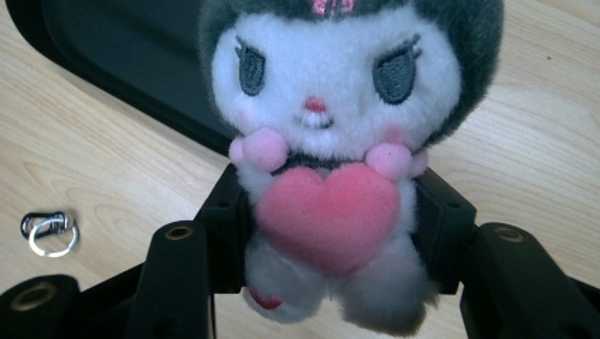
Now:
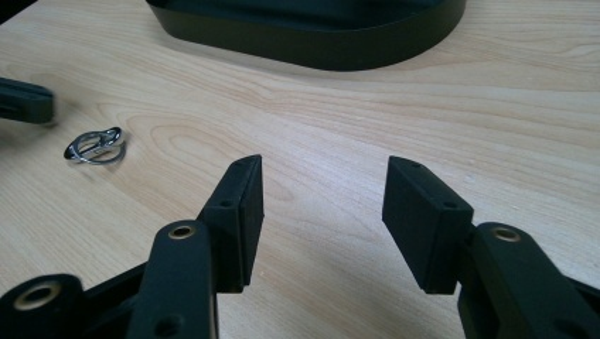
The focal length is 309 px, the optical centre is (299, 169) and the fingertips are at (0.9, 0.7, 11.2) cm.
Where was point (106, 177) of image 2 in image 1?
[72, 256]
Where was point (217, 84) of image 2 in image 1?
[142, 158]
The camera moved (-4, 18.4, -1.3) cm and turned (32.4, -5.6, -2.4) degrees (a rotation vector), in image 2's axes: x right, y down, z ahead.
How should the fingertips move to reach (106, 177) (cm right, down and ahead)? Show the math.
In image 1: (72, 256)
Lens distortion: small
Without the rotation = (72, 256) rotated by (-32.4, 5.6, 2.4) degrees = (29, 478)
Disparity in y = 478 − 177 = 301 px
Pixels from centre = 478 − 169 = 309 px
Depth = (focal length × move down − pixels from centre × move ahead) ÷ disparity = (309 × 18.4 − 309 × (-1.3)) ÷ 301 = (5685.6 − (-401.7)) ÷ 301 = 6087.3 ÷ 301 = 20.2 cm
Right of the camera = (x − centre x) × depth ÷ focal length = (106 − 299) × 20.2 ÷ 309 = -12.6 cm
Down from the camera = (y − centre y) × depth ÷ focal length = (177 − 169) × 20.2 ÷ 309 = 0.5 cm
From the fingertips = (right, down, depth) − fingertips = (-12.6, 0.5, 20.2) − (0.9, 0.7, 11.2) = (-13.5, -0.2, 9.0) cm
Between the fingers? no
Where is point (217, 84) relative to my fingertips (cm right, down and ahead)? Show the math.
In image 1: (142, 158)
Lens distortion: small
Without the rotation = (142, 158) rotated by (-32.4, 5.6, 2.4) degrees = (156, 339)
Disparity in y = 339 − 84 = 255 px
Pixels from centre = 339 − 169 = 170 px
Depth = (focal length × move down − pixels from centre × move ahead) ÷ disparity = (309 × 18.4 − 170 × (-1.3)) ÷ 255 = (5685.6 − (-221)) ÷ 255 = 5906.6 ÷ 255 = 23.2 cm
Right of the camera = (x − centre x) × depth ÷ focal length = (217 − 299) × 23.2 ÷ 309 = -6.2 cm
Down from the camera = (y − centre y) × depth ÷ focal length = (84 − 169) × 23.2 ÷ 309 = -6.4 cm
From the fingertips = (right, down, depth) − fingertips = (-6.2, -6.4, 23.2) − (0.9, 0.7, 11.2) = (-7.1, -7.1, 12.0) cm
Between the fingers? no
